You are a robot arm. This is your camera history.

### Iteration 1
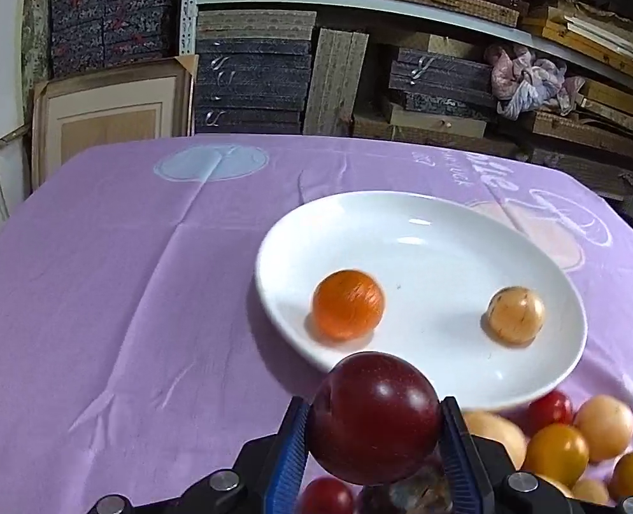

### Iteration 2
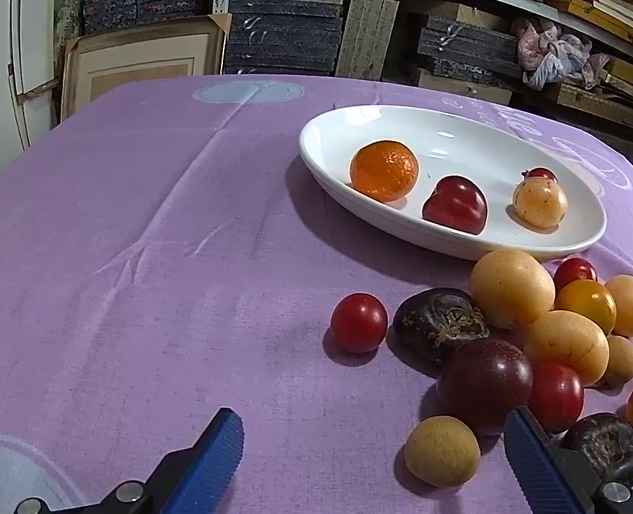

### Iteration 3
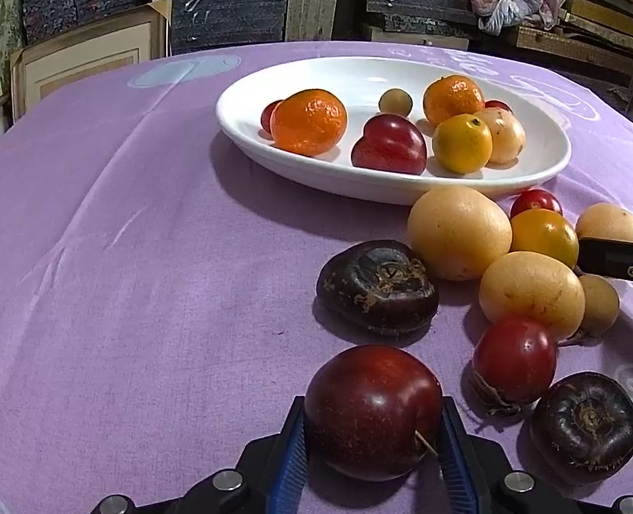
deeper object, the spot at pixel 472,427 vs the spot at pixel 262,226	the spot at pixel 262,226
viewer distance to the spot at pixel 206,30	1154 mm
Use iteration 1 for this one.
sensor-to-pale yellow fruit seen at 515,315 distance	247 mm
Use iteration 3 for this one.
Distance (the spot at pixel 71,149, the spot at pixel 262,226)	254 mm
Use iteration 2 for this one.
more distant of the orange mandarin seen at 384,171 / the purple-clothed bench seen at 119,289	the orange mandarin
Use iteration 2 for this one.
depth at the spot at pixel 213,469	89 mm
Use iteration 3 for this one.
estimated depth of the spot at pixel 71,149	316 mm
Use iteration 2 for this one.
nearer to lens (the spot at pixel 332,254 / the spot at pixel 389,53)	the spot at pixel 332,254
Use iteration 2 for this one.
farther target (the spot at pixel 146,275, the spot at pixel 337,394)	the spot at pixel 146,275
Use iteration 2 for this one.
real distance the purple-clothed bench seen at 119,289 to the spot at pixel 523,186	286 mm
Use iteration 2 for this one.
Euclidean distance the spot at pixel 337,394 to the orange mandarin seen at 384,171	150 mm
